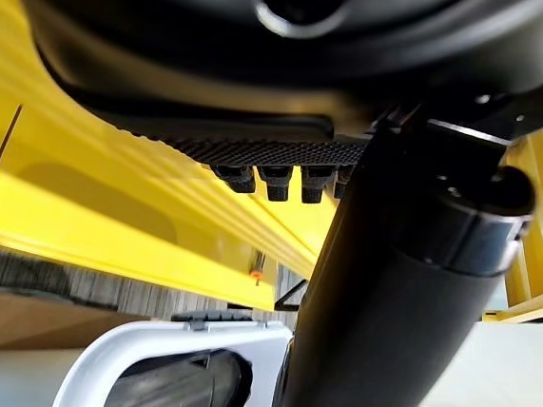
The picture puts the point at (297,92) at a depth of 5.2 centimetres.
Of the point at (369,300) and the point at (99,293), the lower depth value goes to the point at (369,300).
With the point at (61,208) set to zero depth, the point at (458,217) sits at -41.1 centimetres.
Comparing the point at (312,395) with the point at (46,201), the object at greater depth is the point at (46,201).
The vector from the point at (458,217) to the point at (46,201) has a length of 53.0 centimetres.
